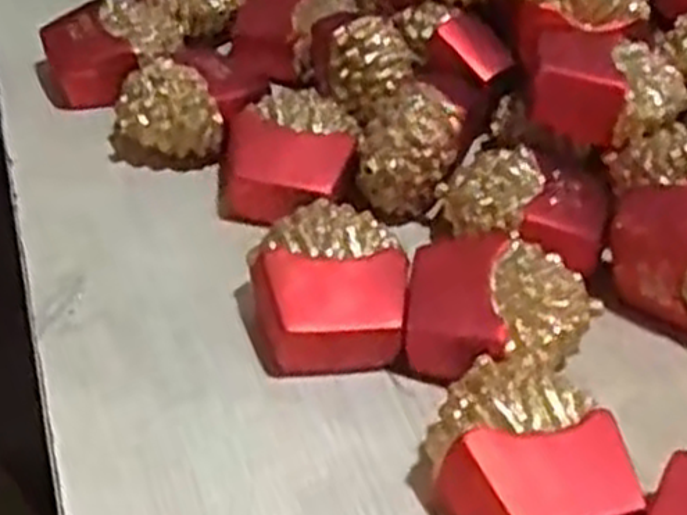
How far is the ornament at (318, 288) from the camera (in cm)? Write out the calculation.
Endpoints: (324, 199), (324, 375)
Actual size ≈ 8.3 cm
Size in the image = 375 - 199 = 176 px
Focal length ≈ 1040 px
Depth = focal length · actual size / size in the image = 1040 · 8.3 / 176 = 49.0 cm
